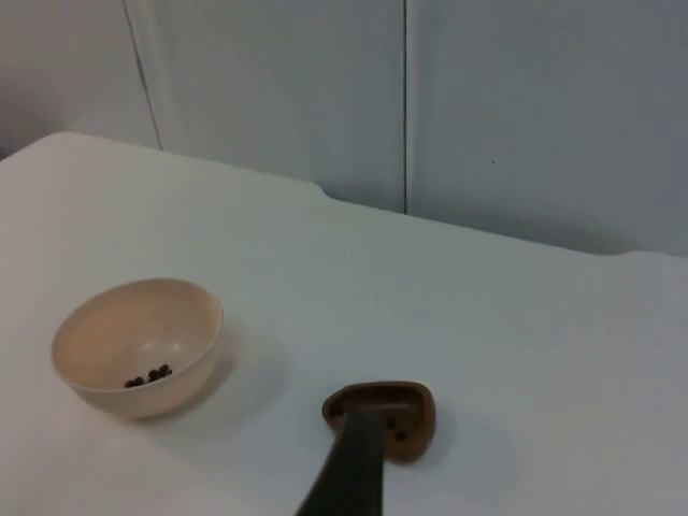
Of the surface at (103, 493) and the surface at (387, 217), the more distant from the viewpoint is the surface at (387, 217).
The camera is separated from the surface at (673, 100) by 0.626m.
From where the picture was taken, the surface at (667, 260) is about 0.715m away.
The surface at (615, 497) lies at roughly 0.491m from the camera.
Seen from the camera, the surface at (481, 259) lies at a depth of 0.735m.
